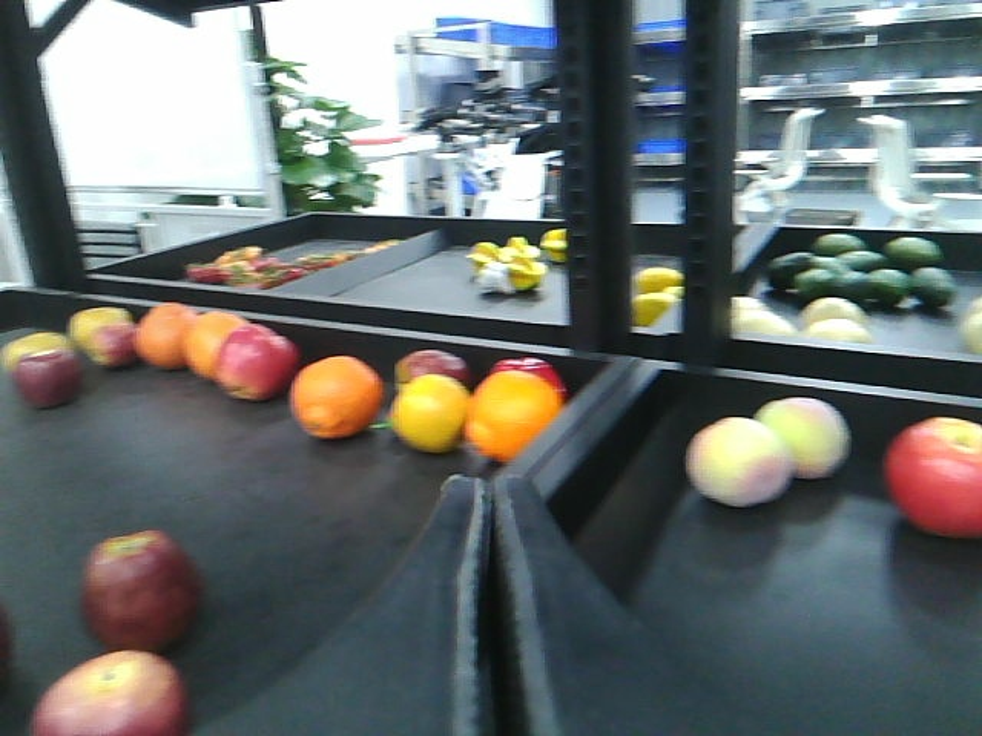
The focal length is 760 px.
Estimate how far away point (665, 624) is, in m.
0.53
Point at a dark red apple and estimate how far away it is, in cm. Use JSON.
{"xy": [120, 693], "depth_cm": 40.2}
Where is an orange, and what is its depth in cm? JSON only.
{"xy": [335, 391], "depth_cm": 81.5}
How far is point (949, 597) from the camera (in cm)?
54.5
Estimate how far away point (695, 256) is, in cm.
79.0
